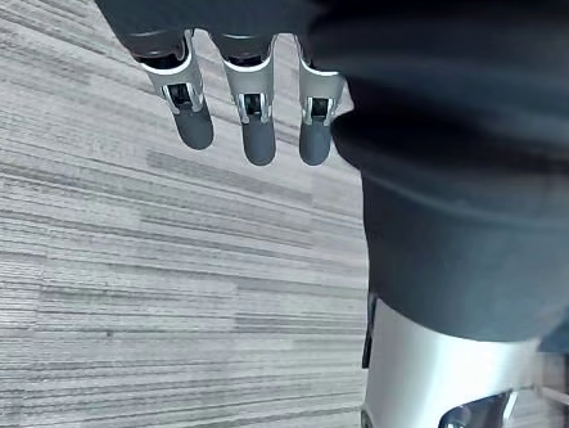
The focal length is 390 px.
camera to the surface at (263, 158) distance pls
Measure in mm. Around 211 mm.
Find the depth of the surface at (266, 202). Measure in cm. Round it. Around 72 cm.
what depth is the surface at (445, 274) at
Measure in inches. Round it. Around 3 in.
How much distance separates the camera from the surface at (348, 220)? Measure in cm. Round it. Around 81 cm.
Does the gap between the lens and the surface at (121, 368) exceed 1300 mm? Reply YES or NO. NO.
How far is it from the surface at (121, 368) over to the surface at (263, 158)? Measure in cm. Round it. Around 48 cm.
